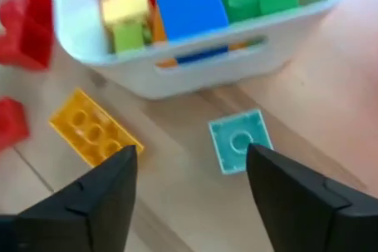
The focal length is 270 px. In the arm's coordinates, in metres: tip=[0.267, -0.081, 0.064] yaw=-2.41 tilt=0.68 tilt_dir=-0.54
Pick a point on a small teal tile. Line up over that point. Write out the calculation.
Small teal tile: at (239, 140)
Going straight down, the gripper lands at: (213, 172)
Error right in the image ≈ 0.017 m
Error up in the image ≈ 0.018 m
Image right, in the arm's axes = (cos(yaw), sin(yaw)) = (cos(-2.41), sin(-2.41)) = (-0.744, -0.668)
Image up, in the arm's axes = (-sin(yaw), cos(yaw)) = (0.668, -0.744)
Move = error right × image right + error up × image up = 0.017 × (-0.744, -0.668) + 0.018 × (0.668, -0.744) = (-0.001, -0.025) m
New position = tip + move = (0.267, -0.081) + (-0.001, -0.025) = (0.266, -0.106) m
Distance to move = √((-0.001)² + (-0.025)²) = 0.025 m
Lined up to begin with (within 0.02 m)? 0.025 ≥ 0.02, so no
